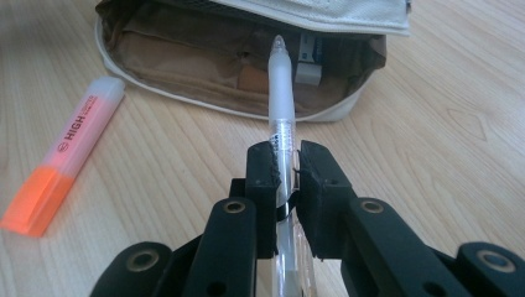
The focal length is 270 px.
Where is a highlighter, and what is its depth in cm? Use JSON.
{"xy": [61, 167], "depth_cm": 17.6}
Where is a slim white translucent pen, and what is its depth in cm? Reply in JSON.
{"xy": [280, 93], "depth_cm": 10.6}
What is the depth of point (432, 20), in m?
0.23
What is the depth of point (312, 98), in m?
0.19
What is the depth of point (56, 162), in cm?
17.7
